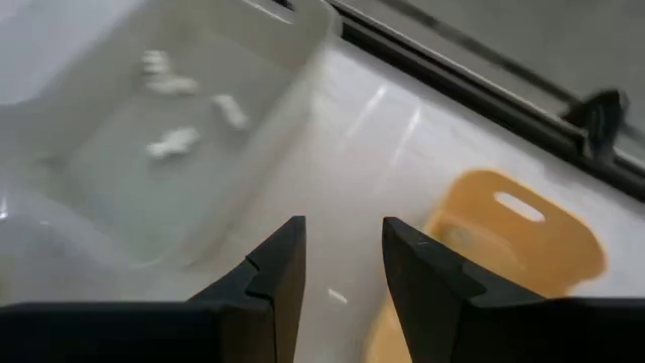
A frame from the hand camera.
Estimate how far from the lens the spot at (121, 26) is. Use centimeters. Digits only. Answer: 22.0
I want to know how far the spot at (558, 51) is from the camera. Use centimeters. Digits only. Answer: 151.6
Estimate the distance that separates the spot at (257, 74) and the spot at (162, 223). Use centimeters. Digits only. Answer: 13.9
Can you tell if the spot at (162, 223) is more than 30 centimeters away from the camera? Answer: no
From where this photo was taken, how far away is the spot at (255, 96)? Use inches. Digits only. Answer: 10.5
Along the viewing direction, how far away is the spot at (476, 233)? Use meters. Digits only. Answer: 0.244
